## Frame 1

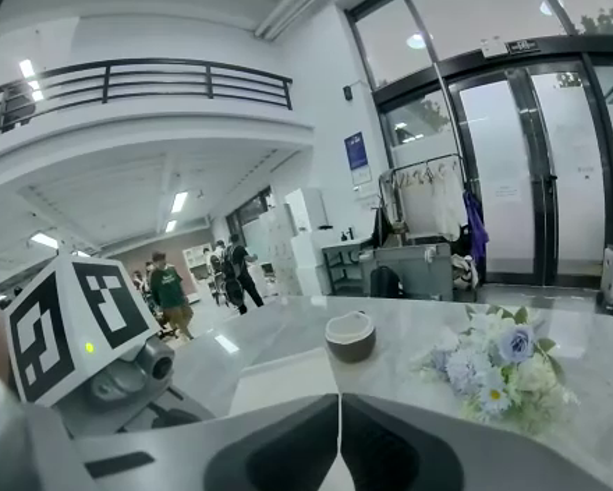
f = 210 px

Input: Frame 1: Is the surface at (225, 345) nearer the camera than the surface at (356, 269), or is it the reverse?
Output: The surface at (225, 345)
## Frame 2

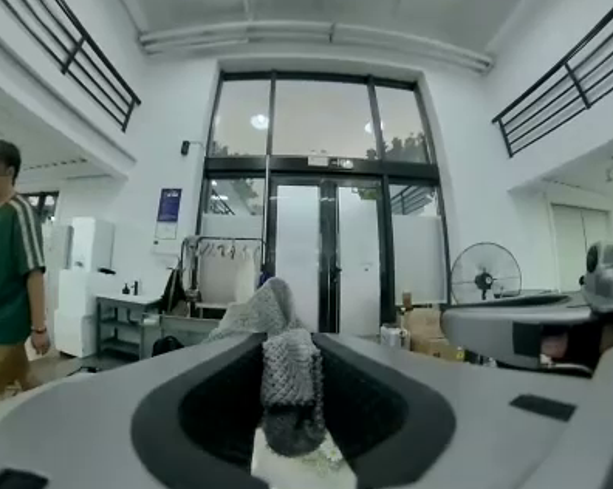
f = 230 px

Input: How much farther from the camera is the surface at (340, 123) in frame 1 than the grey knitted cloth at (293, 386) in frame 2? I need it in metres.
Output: 2.66 meters
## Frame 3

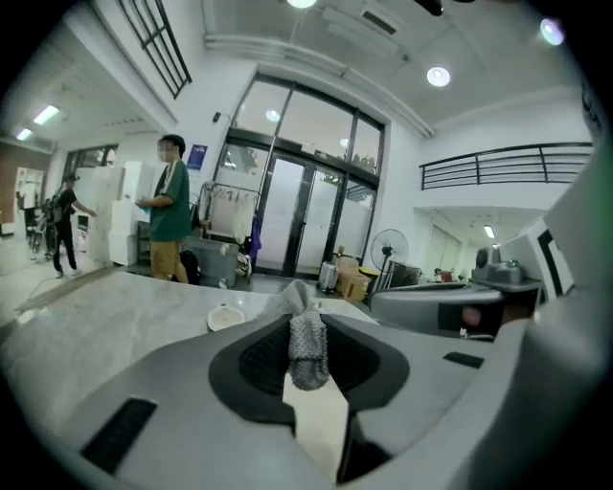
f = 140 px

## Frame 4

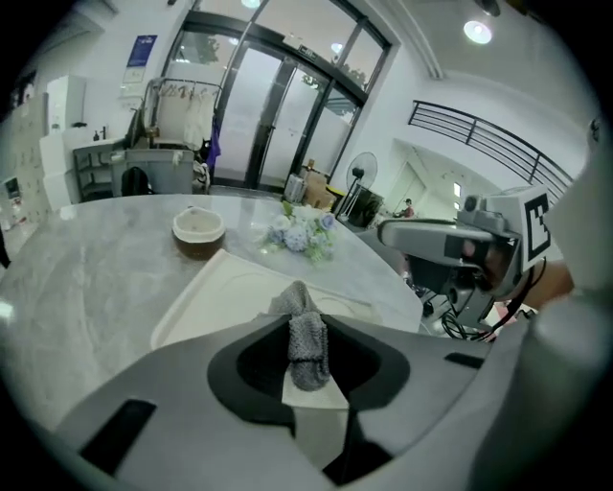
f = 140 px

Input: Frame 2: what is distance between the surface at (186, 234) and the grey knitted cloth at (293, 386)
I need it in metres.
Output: 2.86 meters
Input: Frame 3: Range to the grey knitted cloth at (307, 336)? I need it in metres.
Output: 0.09 meters
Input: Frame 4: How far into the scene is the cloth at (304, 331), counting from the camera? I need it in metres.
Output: 0.09 meters
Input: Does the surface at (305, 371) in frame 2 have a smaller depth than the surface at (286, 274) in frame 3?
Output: Yes
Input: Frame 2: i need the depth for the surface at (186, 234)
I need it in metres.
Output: 2.57 meters
